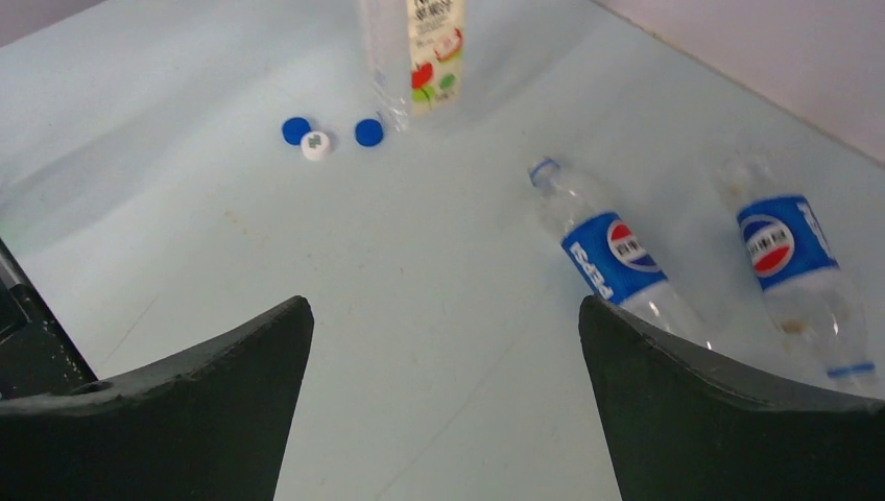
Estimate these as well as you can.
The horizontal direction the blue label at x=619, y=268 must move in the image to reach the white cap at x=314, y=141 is left.
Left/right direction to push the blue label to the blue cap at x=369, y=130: left.
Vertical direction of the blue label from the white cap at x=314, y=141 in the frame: down
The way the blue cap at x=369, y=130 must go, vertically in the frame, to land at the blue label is down.
